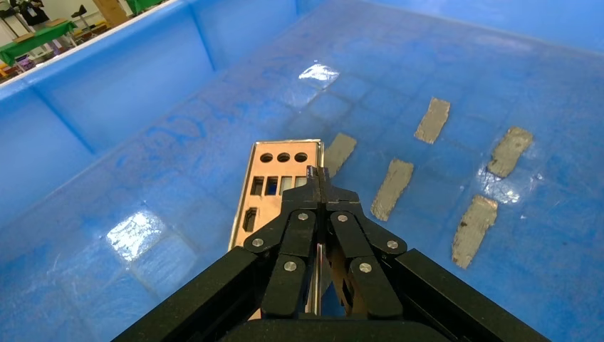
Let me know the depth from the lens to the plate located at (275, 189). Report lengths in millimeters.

195 mm, roughly.

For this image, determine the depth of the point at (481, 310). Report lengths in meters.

The point at (481, 310) sits about 0.079 m away.

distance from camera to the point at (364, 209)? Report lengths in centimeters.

It's about 20.0 cm away.

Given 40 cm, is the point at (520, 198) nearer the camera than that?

yes

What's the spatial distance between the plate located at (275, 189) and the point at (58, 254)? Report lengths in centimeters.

The distance is about 15.3 cm.

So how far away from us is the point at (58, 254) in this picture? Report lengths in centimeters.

Roughly 20.5 cm from the viewpoint.

